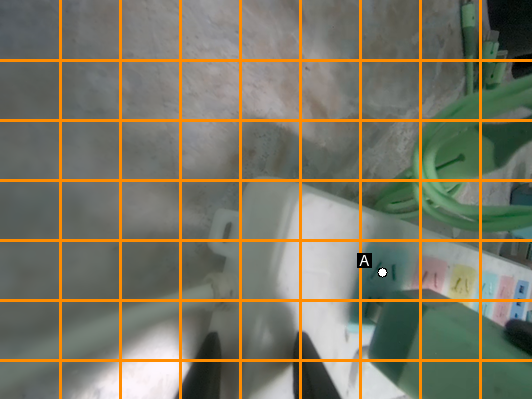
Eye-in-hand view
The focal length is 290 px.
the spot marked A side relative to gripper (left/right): Right
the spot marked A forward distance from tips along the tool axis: 0.028 m
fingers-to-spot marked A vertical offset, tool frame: Up 0.003 m
